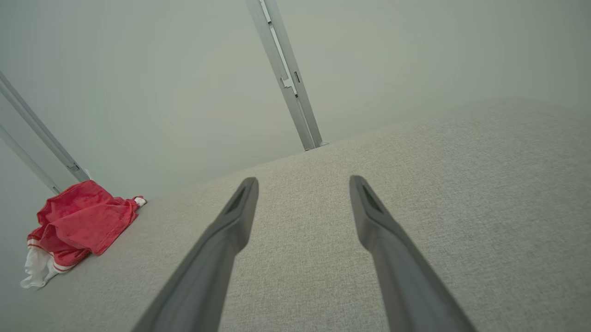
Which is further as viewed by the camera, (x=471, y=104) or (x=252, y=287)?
(x=471, y=104)

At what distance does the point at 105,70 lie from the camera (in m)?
0.712

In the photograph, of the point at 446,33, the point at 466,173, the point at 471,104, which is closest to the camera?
the point at 466,173

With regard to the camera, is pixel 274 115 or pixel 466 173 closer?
pixel 466 173

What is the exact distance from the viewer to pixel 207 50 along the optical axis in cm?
66.6

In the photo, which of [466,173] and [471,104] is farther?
[471,104]

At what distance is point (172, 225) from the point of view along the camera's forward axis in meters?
0.410

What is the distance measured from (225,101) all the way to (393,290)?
753 mm

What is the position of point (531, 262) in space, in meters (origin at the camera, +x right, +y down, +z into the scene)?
(0.190, 0.079, 0.173)

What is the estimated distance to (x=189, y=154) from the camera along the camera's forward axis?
83.3 centimetres

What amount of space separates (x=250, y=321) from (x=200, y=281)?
0.193m

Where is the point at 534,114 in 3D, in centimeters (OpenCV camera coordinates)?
(36.1, -7.7, 32.5)

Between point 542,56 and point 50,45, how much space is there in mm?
1471

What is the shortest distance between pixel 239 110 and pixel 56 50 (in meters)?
0.627

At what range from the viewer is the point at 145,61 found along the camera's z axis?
0.692 m

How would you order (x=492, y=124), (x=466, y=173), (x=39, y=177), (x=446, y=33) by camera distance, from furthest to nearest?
(x=39, y=177) → (x=446, y=33) → (x=492, y=124) → (x=466, y=173)

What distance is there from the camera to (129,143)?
0.832m

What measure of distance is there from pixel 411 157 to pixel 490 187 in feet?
0.347

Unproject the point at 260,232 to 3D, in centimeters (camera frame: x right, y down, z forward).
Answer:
(-4.6, 9.1, 30.5)

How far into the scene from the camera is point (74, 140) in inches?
33.18

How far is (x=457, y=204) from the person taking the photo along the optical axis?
0.238 meters

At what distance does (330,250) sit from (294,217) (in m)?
0.076

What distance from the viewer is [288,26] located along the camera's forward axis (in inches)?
24.49
